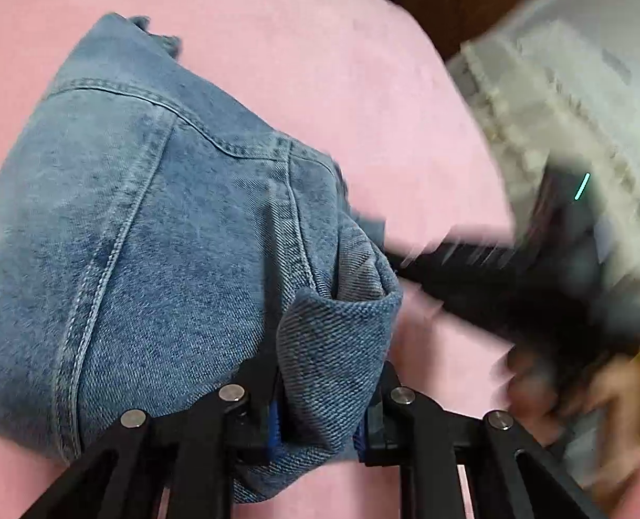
Which is nearer to the camera, would you say: pixel [307, 362] or pixel [528, 398]? Answer: That would be pixel [307, 362].
Find the distance between pixel [209, 240] and the camera. Answer: Roughly 0.139 m from the viewpoint.
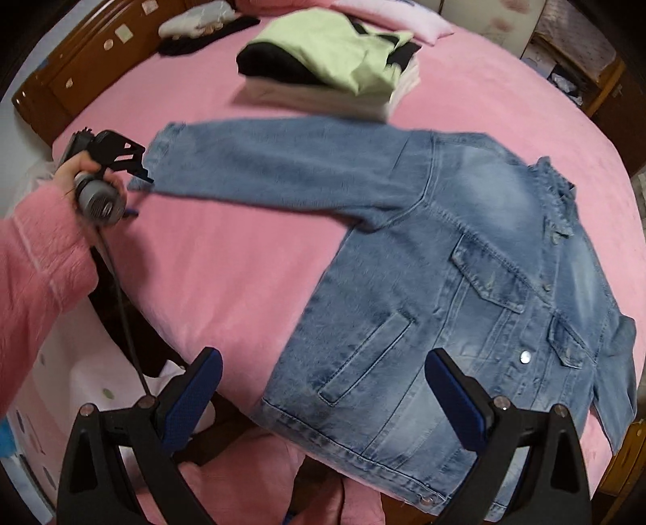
Find the distance between pixel [225, 179] and the camera. Answer: Roughly 0.284 m from the viewpoint.
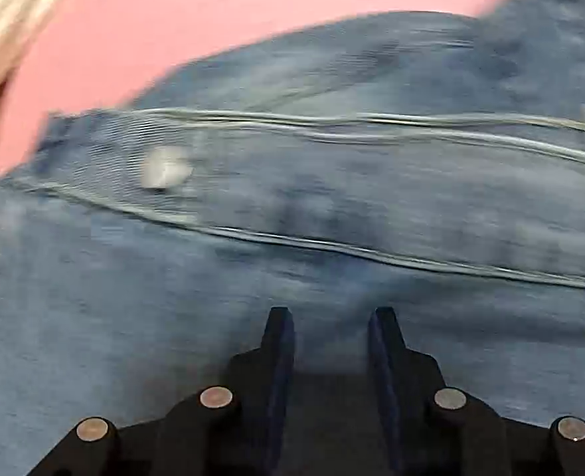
Find the distance between pixel [220, 104] and the camera. Answer: Roughly 0.128 m from the viewpoint.
